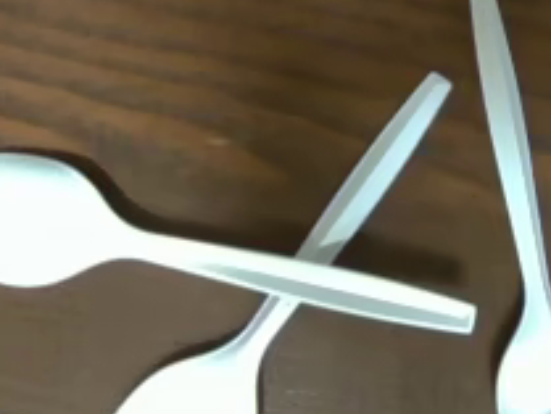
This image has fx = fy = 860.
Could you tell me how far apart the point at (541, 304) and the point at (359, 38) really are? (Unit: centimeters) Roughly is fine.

Roughly 10 cm in a straight line.

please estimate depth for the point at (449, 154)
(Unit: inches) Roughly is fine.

Maybe 10 in.

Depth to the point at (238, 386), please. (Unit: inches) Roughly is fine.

10 in or so.

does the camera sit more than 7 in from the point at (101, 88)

Yes

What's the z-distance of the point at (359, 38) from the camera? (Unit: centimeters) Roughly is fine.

27 cm from the camera.

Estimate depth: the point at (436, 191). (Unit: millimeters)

That's 259 mm.

